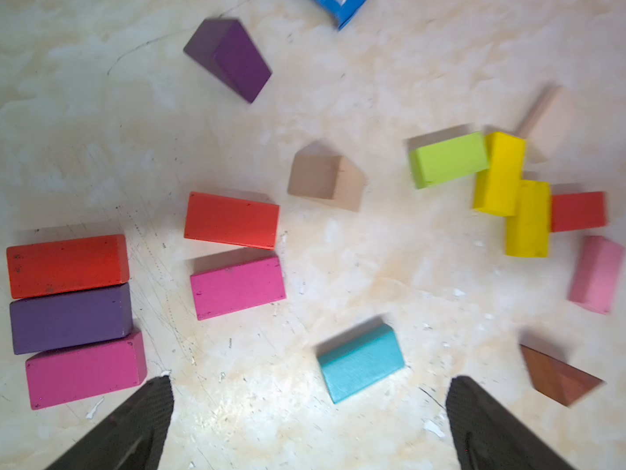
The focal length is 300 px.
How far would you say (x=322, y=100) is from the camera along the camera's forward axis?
228mm

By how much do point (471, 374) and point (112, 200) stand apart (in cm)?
30.6

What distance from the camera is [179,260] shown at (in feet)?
0.673

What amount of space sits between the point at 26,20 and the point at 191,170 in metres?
0.134

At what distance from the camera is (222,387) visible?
0.212 meters

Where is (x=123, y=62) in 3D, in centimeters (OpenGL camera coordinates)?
(-13.0, 11.1, -19.7)

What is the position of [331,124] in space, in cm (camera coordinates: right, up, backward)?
(1.4, 8.1, -23.0)

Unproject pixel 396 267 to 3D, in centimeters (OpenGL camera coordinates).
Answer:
(6.7, -2.4, -24.2)

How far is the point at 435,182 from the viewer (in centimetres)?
23.3

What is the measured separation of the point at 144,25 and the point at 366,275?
23.3 cm

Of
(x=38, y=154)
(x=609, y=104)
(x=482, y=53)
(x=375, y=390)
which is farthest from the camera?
(x=609, y=104)

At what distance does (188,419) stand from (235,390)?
0.036m

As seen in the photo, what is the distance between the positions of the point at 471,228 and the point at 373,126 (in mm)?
117

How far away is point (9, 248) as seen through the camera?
17.0 cm

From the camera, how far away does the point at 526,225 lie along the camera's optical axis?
0.251m

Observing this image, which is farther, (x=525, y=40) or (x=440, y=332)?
(x=525, y=40)

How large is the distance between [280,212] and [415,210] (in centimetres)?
11.2

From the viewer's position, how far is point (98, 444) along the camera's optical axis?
0.068m

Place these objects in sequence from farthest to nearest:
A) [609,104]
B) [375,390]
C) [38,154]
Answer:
[609,104] → [375,390] → [38,154]

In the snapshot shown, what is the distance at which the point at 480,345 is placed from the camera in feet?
0.849

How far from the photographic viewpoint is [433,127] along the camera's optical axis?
0.249 m

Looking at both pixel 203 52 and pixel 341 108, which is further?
pixel 341 108

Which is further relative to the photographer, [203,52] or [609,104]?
[609,104]
